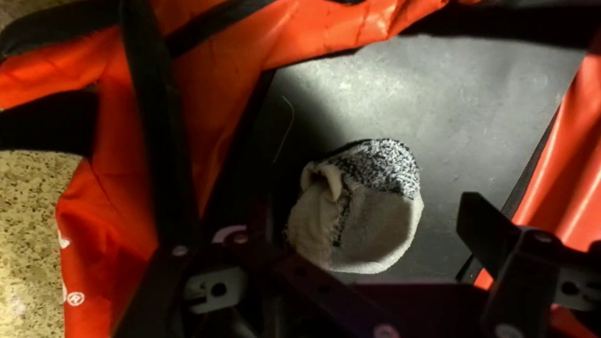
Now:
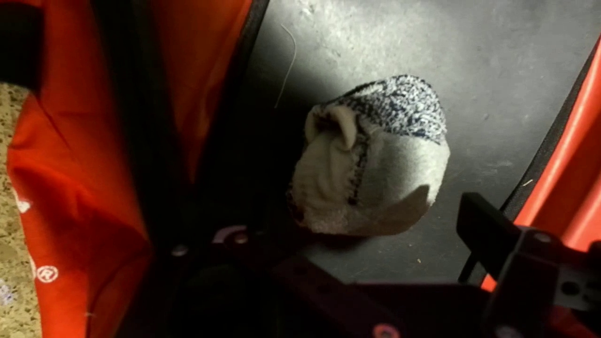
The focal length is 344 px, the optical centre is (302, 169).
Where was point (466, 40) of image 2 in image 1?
[438, 113]
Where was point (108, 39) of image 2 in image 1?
[145, 121]
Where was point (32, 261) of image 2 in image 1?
[64, 287]
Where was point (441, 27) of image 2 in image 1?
[417, 102]
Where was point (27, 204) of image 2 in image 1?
[67, 242]
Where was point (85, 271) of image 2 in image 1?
[107, 296]
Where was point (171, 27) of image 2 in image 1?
[192, 104]
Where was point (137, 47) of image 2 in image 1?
[166, 127]
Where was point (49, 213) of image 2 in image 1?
[83, 248]
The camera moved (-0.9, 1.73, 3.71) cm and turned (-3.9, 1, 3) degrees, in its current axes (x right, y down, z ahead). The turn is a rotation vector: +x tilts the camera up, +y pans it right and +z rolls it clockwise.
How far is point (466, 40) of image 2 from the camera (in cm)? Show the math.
In image 1: (438, 113)
Lens distortion: small
Without the rotation = (438, 113) rotated by (3.9, -1, -3) degrees = (429, 82)
Parallax in y = 82 − 40 = 42 px
Pixels from centre = 82 − 169 = -87 px
Depth = (focal length × move down − pixels from centre × move ahead) ÷ parallax = (344 × 1.73 − (-87) × 3.71) ÷ 42 = (595.12 − (-322.77)) ÷ 42 = 917.89 ÷ 42 = 21.9 cm
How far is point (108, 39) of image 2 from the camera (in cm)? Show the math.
In image 1: (145, 121)
Lens distortion: small
Without the rotation = (145, 121) rotated by (3.9, -1, -3) degrees = (133, 105)
Parallax in y = 105 − 39 = 66 px
Pixels from centre = 105 − 169 = -64 px
Depth = (focal length × move down − pixels from centre × move ahead) ÷ parallax = (344 × 1.73 − (-64) × 3.71) ÷ 66 = (595.12 − (-237.44)) ÷ 66 = 832.56 ÷ 66 = 12.6 cm
